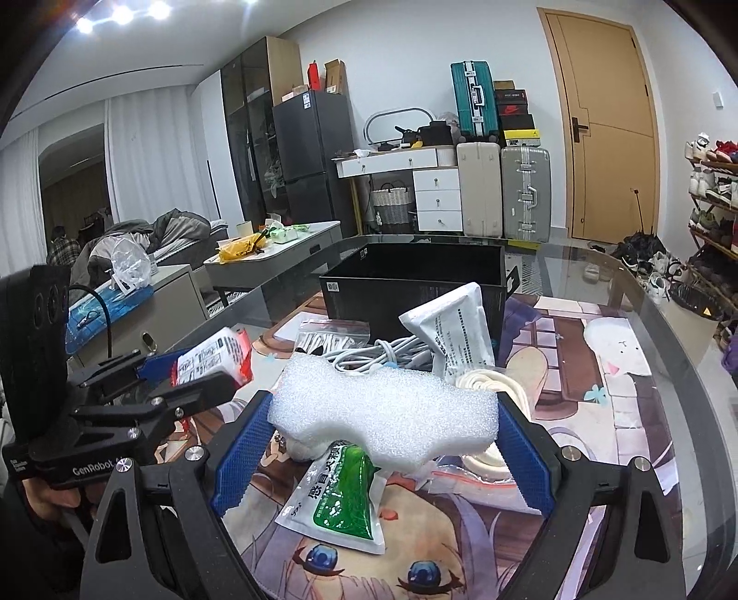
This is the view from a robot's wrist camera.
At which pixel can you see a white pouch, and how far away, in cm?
<456, 333>, 21.1 centimeters
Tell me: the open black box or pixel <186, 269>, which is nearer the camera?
the open black box
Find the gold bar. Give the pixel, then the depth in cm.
I can't find the gold bar in this picture.
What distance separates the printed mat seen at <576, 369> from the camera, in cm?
21.3 centimeters
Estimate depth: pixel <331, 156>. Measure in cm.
208.5 centimeters
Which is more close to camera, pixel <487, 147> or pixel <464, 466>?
pixel <464, 466>
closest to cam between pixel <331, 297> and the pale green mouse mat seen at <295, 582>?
No pale green mouse mat in view, so I can't say.
